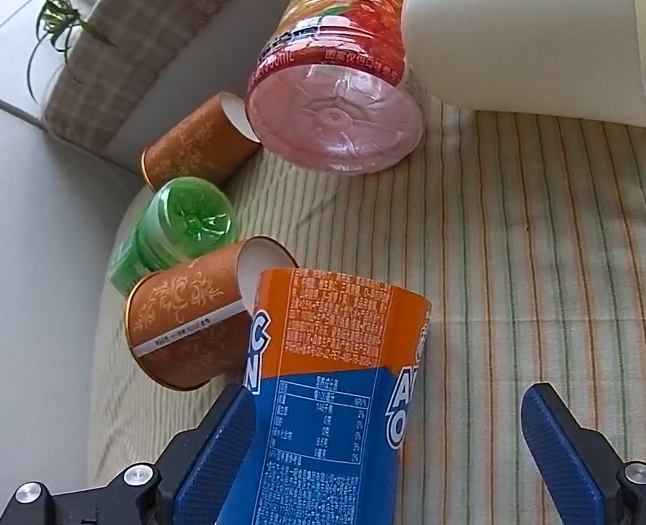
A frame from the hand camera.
Operator: What's the camera's distance to pixel (146, 332)?
[1] 0.33 m
[2] 0.20 m
[3] 0.13 m
Robot: [2] 0.20 m
Operator: Please tell me the depth of pixel (521, 152) as seen from the camera.
[1] 0.16 m
[2] 0.05 m
[3] 0.03 m
[4] 0.09 m
Robot: [1] 0.16 m
Operator: depth of pixel (43, 172)
[1] 0.56 m
[2] 0.18 m
[3] 0.32 m
Robot: [1] 0.56 m
Operator: What's the depth of pixel (425, 426) in this frame?
[1] 0.09 m
[2] 0.15 m
[3] 0.25 m
Robot: [2] 0.15 m
Operator: What distance separates pixel (369, 37) from the camera?
[1] 0.68 m
[2] 1.43 m
[3] 0.32 m
[4] 0.15 m
Robot: [4] 0.15 m
